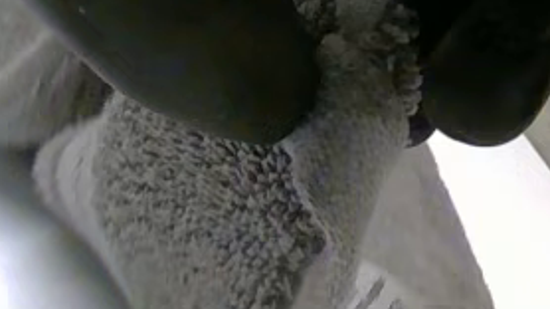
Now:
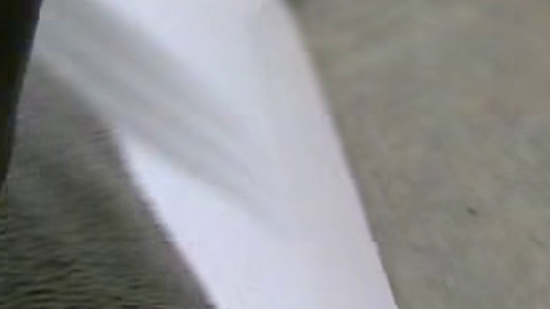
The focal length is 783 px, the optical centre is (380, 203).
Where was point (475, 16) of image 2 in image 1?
out of view
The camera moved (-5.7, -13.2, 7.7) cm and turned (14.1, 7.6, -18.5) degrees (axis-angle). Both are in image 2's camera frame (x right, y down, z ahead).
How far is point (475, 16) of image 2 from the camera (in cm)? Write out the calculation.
Same point in image 1: out of view, so can't triangulate
Depth ≈ 80.7 cm
